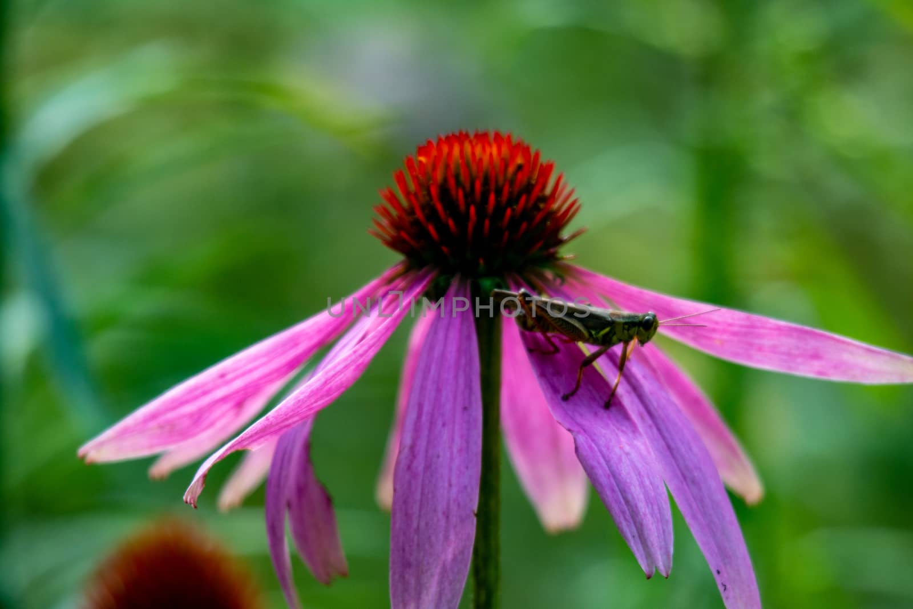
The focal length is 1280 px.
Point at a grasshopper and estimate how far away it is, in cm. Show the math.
Position in the image: (582, 327)
Opposite edges: (491, 294), (698, 325)
Size in pixels = sqrt((698 - 491)^2 + (325 - 294)^2) = 209 px
Real size: about 2.9 cm
Depth = focal length * real size / size in pixels = 1280 * 2.9 / 209 = 17.8 cm
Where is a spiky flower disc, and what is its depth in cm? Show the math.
Position in the image: (477, 206)
Opposite edges: (374, 208), (577, 205)
Size in pixels = sqrt((577 - 374)^2 + (208 - 205)^2) = 203 px
Real size: about 3.3 cm
Depth = focal length * real size / size in pixels = 1280 * 3.3 / 203 = 20.8 cm
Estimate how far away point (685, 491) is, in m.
0.170
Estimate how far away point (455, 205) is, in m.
0.210
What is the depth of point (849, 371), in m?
0.182
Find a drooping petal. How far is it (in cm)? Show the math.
Position in the image: (223, 386)
Opposite edges: (87, 460), (399, 271)
Size in pixels = sqrt((399 - 87)^2 + (460 - 271)^2) = 365 px
Real size: about 5.4 cm
Depth = focal length * real size / size in pixels = 1280 * 5.4 / 365 = 18.9 cm
